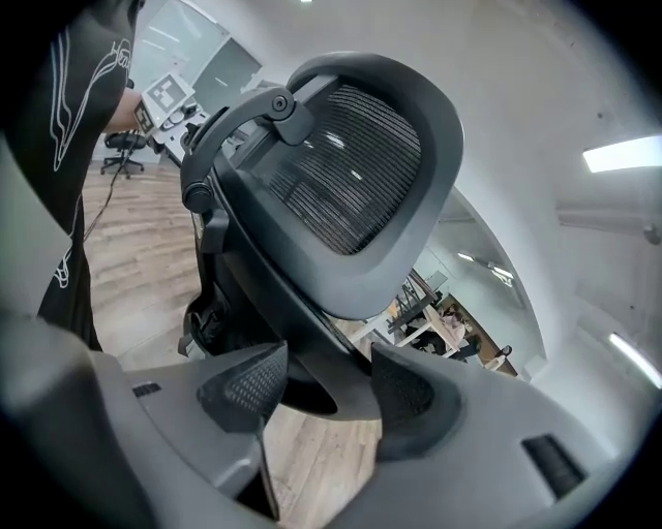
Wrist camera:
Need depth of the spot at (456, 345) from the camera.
189.3 cm.
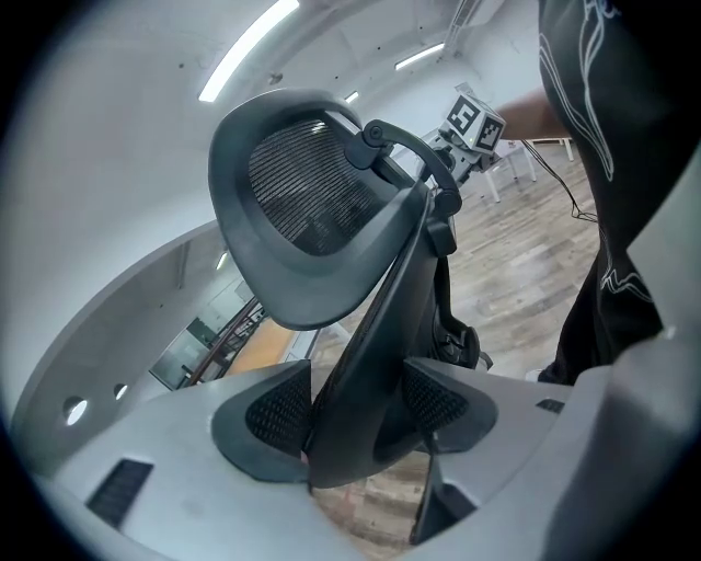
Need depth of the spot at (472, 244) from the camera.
156.3 cm.
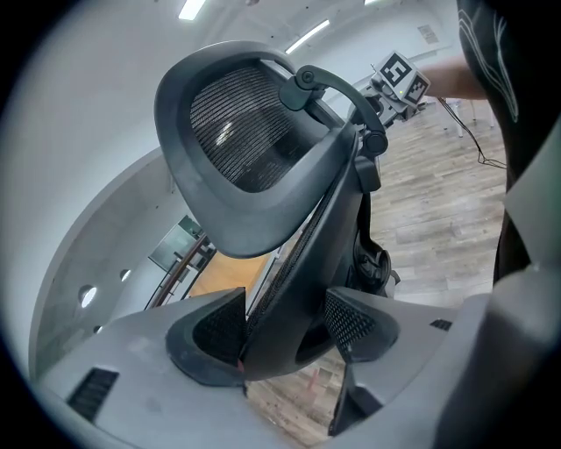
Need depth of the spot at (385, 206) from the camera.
123.2 cm.
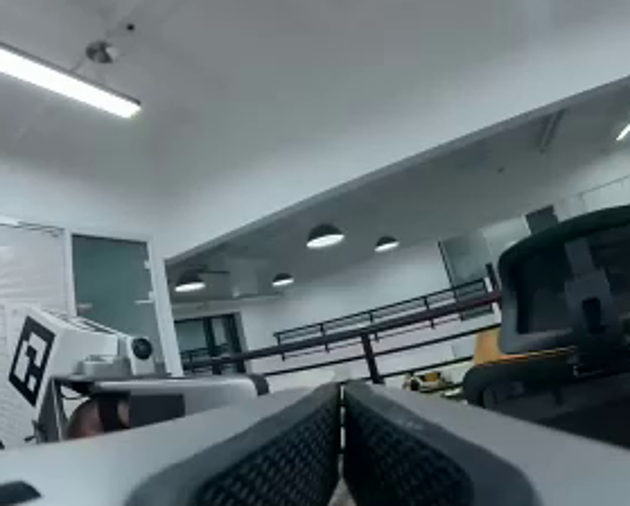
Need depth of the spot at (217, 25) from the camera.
249.6 cm.
